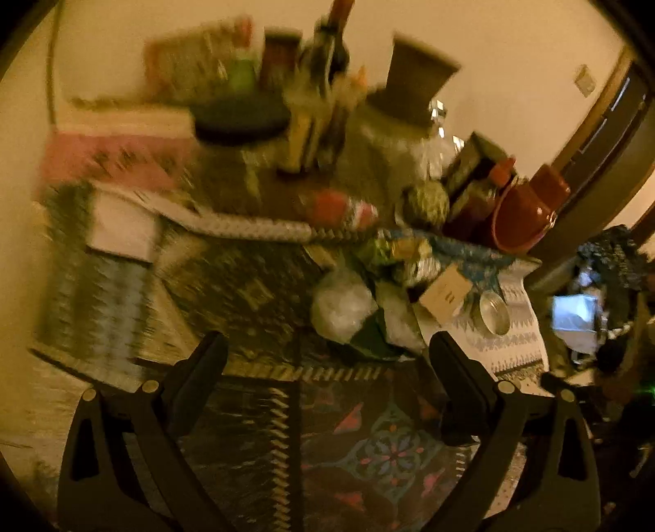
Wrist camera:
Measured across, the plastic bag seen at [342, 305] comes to 5cm.
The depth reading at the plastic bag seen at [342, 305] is 20cm.
